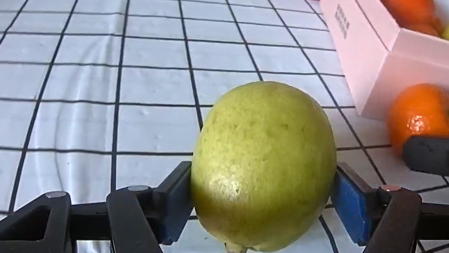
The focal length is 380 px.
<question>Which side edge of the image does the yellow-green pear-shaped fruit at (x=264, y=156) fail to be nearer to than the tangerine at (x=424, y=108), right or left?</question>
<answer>right</answer>
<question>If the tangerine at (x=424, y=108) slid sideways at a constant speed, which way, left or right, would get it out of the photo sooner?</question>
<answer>right</answer>
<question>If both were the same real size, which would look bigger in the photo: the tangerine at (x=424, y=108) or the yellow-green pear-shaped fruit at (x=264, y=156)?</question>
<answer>the yellow-green pear-shaped fruit</answer>
